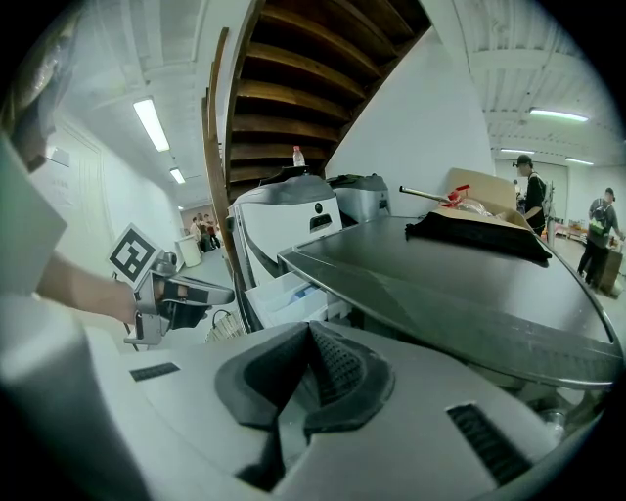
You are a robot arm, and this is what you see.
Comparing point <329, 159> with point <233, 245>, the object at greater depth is point <329, 159>.
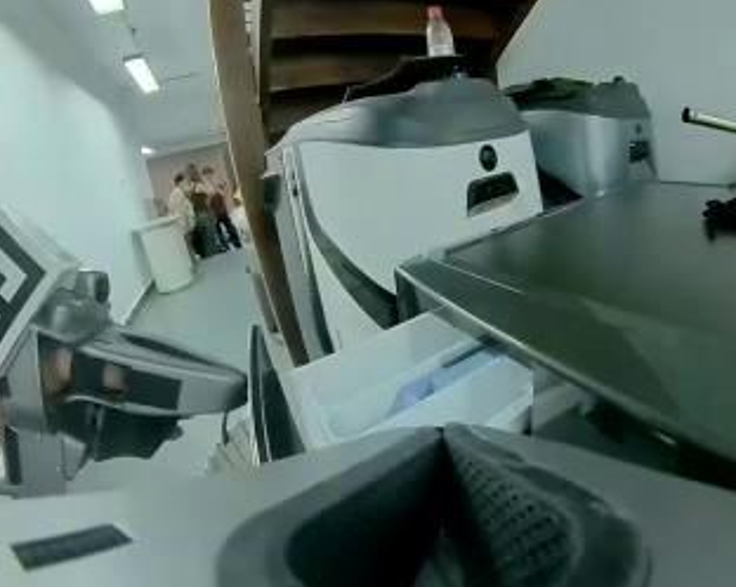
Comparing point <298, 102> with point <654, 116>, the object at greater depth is point <298, 102>.
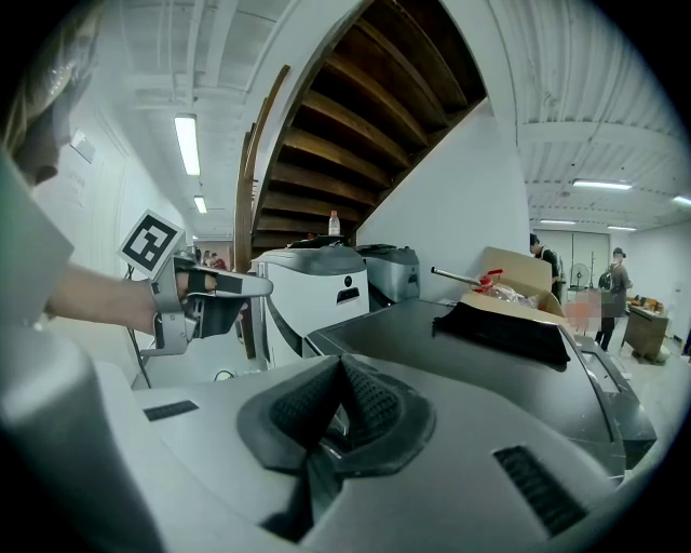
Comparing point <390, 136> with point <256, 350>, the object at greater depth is point <390, 136>.
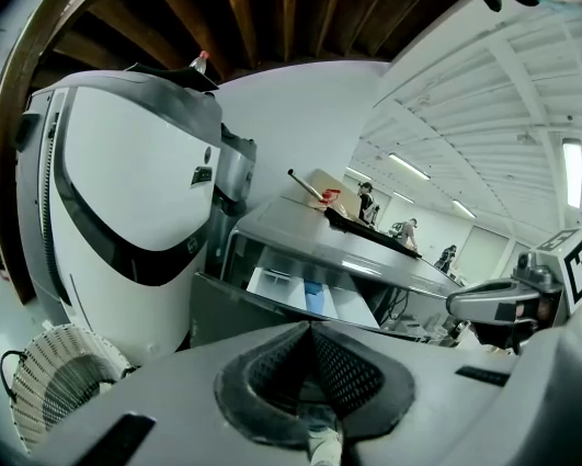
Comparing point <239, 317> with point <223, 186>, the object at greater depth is point <223, 186>.
